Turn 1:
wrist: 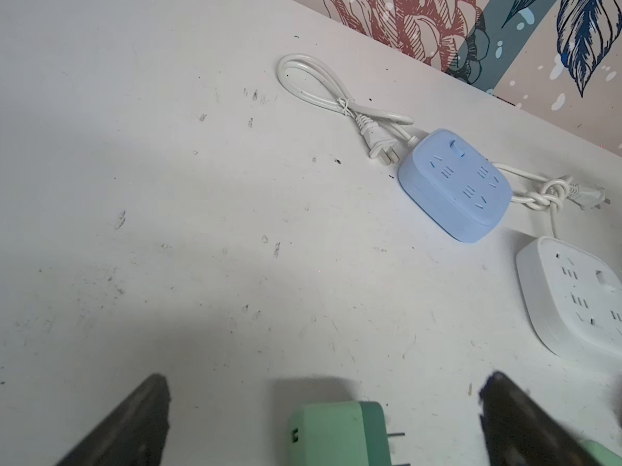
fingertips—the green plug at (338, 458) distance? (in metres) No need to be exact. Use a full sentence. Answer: Right now, the green plug at (338, 458) is 0.09m from the gripper tips.
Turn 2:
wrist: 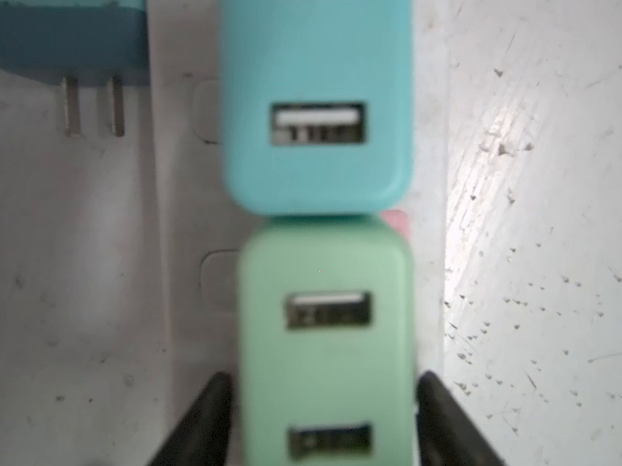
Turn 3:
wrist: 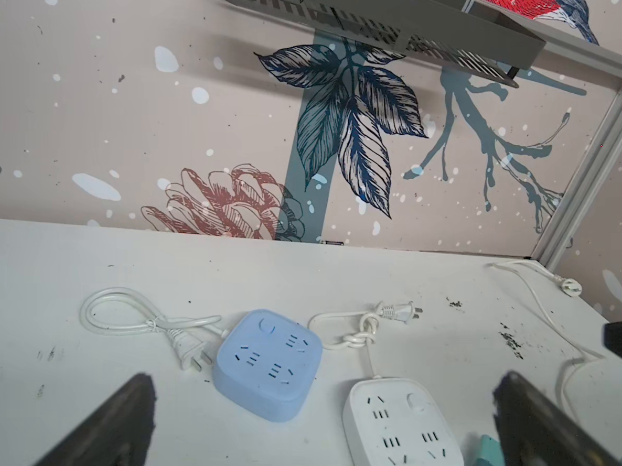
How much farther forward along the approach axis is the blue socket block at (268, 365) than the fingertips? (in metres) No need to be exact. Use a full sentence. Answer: The blue socket block at (268, 365) lies ahead of the gripper tips, along the gripper axis, by 0.18m.
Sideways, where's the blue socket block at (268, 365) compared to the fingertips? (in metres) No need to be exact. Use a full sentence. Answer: The TCP must translate sideways to align with the blue socket block at (268, 365), by 0.05m left.
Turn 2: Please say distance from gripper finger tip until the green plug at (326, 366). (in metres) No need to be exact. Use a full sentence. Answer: Measured at the fingertips, my distance to the green plug at (326, 366) is 0.05m.
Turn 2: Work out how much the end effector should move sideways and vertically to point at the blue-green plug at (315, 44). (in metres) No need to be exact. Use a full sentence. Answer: The in-plane displacement between the gripper axis and the blue-green plug at (315, 44) amounts to 0.00m left and 0.08m up.
